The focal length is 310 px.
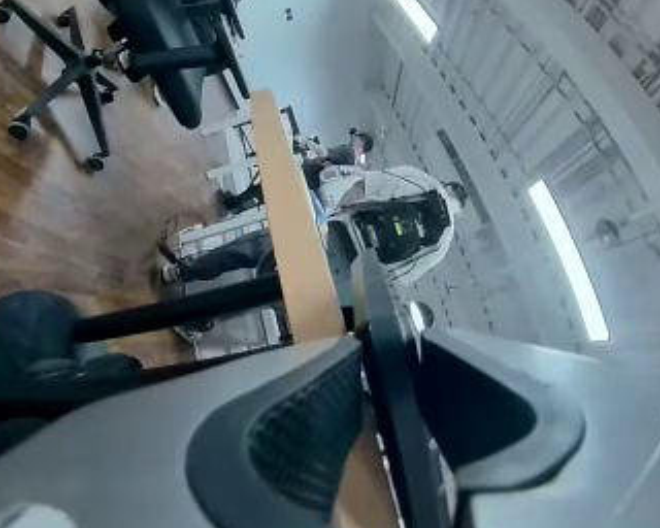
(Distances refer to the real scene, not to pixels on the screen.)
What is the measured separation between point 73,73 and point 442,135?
4367 millimetres

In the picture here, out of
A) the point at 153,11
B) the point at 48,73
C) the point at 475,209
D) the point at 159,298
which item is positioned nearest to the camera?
the point at 153,11

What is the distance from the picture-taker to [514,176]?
3275 mm

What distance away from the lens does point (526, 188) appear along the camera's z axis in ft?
10.354

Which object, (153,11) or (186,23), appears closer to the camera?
(153,11)

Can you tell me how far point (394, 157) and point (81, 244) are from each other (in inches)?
199.93

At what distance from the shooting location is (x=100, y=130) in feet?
2.869

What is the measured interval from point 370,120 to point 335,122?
75.6 cm

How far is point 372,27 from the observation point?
4.156 meters

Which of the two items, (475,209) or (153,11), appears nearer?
(153,11)

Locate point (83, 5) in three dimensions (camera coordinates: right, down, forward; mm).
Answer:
(-1161, -1191, 850)

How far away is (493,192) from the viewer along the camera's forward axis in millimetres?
3502

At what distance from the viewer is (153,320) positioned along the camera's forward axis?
0.840 metres

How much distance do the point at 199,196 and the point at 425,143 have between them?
4.002 meters

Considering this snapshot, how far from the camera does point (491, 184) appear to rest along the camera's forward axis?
350.6cm

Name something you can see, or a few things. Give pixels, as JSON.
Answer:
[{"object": "thin keyboard", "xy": [421, 489]}]

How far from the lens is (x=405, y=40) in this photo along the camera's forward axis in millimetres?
3754

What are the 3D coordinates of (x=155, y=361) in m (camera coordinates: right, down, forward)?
(-0.731, 0.457, 1.232)
